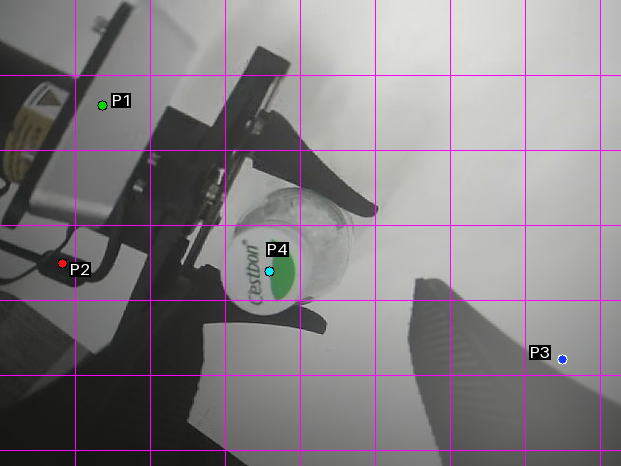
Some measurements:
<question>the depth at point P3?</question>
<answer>0.326 metres.</answer>
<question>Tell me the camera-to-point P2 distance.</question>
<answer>0.232 metres.</answer>
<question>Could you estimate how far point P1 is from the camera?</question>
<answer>0.138 metres.</answer>
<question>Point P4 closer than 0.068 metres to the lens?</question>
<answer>No.</answer>
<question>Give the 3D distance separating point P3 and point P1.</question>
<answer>0.324 metres.</answer>
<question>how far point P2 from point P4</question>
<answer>0.126 metres.</answer>
